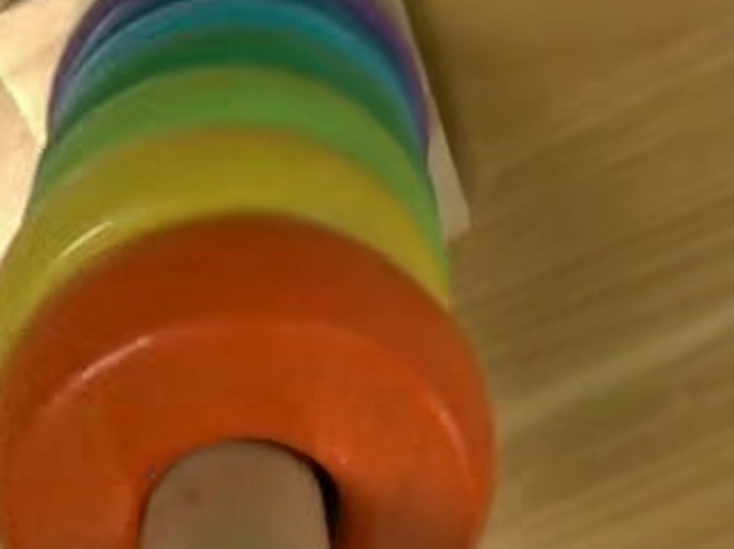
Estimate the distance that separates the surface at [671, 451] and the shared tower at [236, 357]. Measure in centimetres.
22.1
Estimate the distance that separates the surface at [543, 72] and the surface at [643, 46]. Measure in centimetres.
2.5
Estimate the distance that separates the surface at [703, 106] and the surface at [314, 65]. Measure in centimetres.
13.3
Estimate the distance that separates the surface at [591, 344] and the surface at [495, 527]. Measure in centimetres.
6.5
